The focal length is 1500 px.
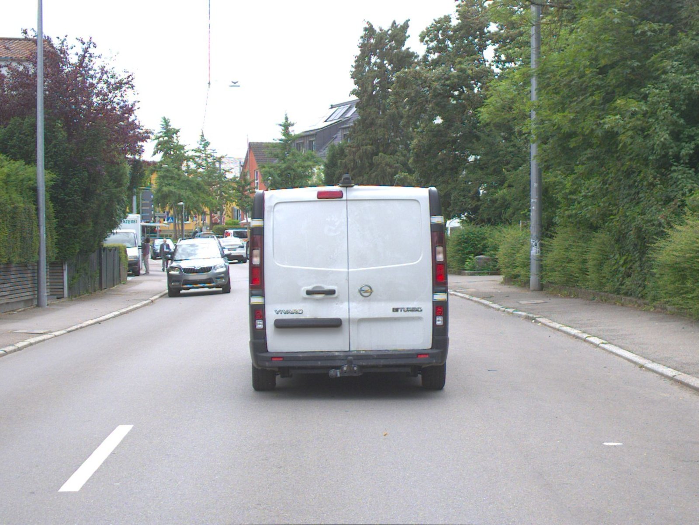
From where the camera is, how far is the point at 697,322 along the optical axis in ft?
73.3

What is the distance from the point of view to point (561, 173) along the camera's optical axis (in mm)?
38665

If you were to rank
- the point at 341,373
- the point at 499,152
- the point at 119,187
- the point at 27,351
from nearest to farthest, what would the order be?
the point at 341,373 < the point at 27,351 < the point at 119,187 < the point at 499,152

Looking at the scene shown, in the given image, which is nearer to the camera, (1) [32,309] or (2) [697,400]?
(2) [697,400]

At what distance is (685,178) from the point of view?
25433 mm

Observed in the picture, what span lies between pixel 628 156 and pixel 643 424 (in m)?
17.7

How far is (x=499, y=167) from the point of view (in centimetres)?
5542

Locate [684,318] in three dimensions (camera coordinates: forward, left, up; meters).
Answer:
(23.58, -5.27, -0.87)

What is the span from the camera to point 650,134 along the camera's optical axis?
84.4 ft

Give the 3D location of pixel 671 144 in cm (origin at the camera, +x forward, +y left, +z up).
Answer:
(2520, -543, 197)

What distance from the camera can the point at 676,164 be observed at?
2595cm

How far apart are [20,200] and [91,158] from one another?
892cm

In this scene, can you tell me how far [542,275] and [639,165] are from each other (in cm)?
1292

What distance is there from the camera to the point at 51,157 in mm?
37779

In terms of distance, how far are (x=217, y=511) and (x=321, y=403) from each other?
17.1ft

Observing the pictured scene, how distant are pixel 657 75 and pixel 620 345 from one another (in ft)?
30.2

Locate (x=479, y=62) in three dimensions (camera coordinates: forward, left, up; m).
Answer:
(55.72, -4.81, 7.39)

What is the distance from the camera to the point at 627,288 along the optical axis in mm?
29275

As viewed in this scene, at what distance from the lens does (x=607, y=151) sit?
96.1 ft

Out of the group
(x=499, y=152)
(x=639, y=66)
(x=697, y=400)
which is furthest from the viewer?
(x=499, y=152)

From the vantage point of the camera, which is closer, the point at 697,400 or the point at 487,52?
the point at 697,400

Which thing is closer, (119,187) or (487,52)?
(119,187)

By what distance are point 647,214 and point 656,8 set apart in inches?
201
